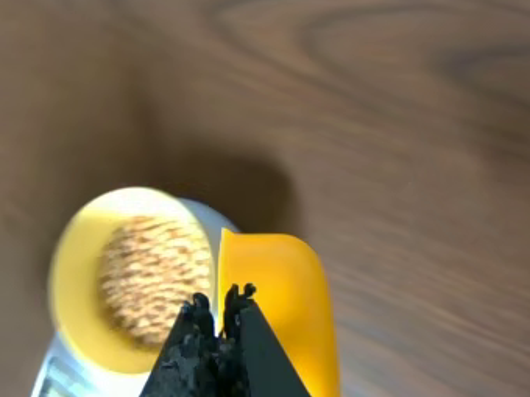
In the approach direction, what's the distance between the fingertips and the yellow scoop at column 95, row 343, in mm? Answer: 193
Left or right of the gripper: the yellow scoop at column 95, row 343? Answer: left
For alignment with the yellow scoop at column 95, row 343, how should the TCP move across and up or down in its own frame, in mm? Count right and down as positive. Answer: -76, 189
